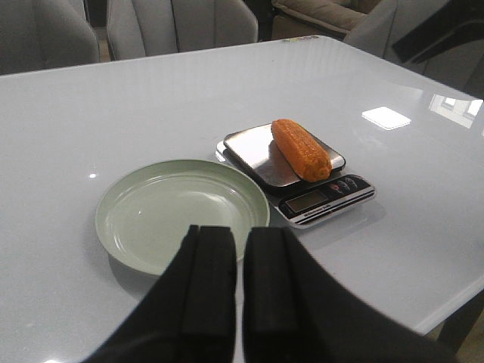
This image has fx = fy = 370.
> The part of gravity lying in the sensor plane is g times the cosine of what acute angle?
38 degrees
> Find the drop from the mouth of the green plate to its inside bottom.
2.2 centimetres
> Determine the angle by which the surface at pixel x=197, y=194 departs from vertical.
86 degrees
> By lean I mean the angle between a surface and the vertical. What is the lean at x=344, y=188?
88 degrees
